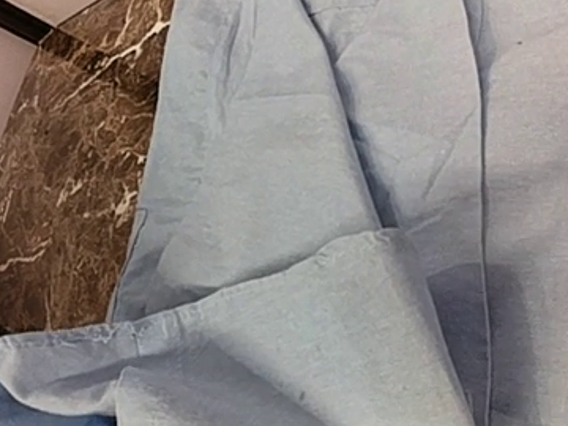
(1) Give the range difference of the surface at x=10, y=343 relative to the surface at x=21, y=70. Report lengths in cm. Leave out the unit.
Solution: -51.9
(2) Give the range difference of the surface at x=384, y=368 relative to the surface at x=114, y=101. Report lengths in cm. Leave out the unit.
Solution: -26.9
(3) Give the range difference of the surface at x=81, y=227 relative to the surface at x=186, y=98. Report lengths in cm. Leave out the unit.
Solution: 7.2
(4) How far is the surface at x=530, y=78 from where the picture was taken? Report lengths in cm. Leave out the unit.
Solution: 18.4
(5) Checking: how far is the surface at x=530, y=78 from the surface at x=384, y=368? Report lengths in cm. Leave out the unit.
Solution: 11.8
